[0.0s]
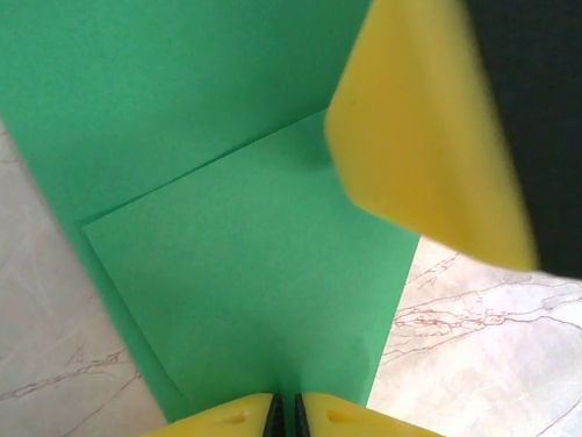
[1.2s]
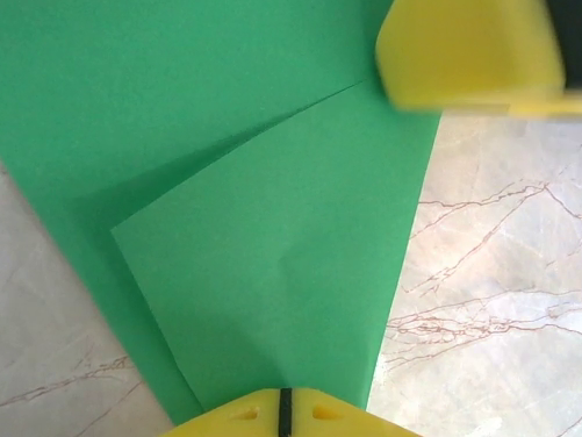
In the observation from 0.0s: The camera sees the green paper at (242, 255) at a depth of 8.5 cm.
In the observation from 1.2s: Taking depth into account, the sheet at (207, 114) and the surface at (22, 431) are 6.4 cm apart.
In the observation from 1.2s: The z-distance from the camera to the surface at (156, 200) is 8.0 cm.
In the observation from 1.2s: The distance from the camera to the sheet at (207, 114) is 8.4 cm.
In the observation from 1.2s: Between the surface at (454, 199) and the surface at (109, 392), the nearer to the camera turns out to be the surface at (109, 392).
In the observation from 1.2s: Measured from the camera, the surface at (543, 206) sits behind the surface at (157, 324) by 4.0 cm.
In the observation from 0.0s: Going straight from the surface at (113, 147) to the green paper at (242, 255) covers 2.9 cm.
